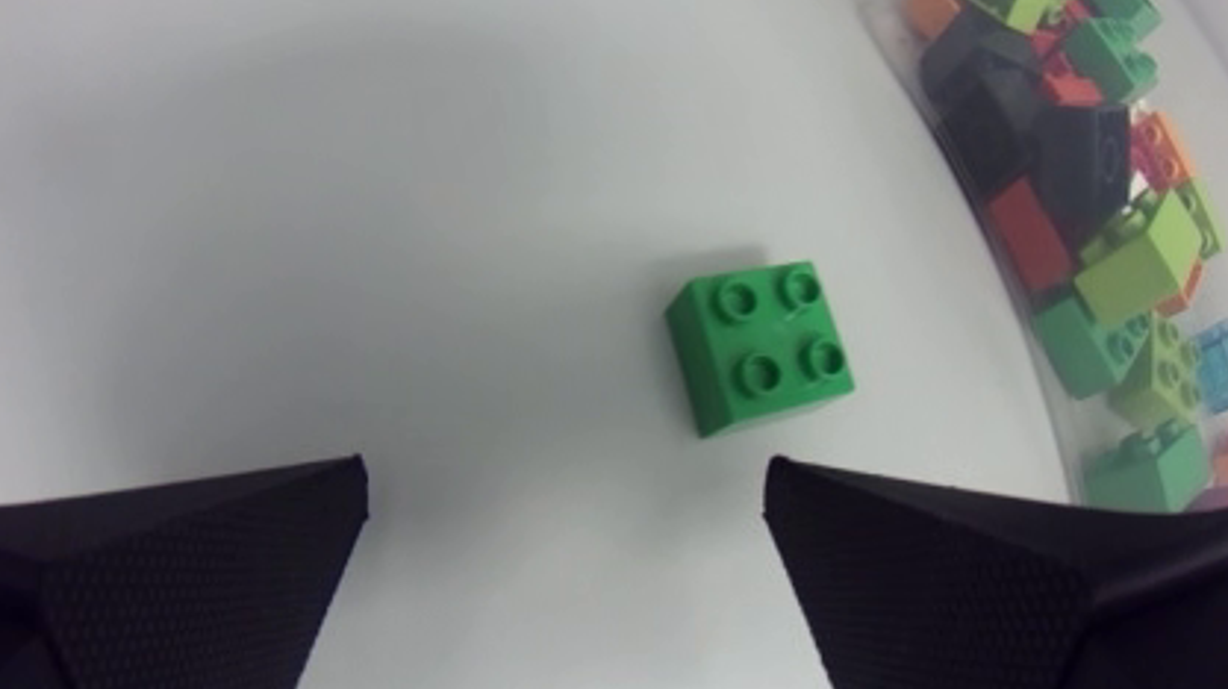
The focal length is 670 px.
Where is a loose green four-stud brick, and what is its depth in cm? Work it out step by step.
Pixel: (764, 348)
Opposite edges: (733, 271), (778, 415)
Apparent size = sqrt((778 - 733)^2 + (415 - 271)^2) = 151 px
Physical size ≈ 3.1 cm
Distance from the camera = focal length * physical size / apparent size = 670 * 3.1 / 151 = 13.8 cm
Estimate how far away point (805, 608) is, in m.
0.09
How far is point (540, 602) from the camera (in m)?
0.13
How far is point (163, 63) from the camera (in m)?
0.16
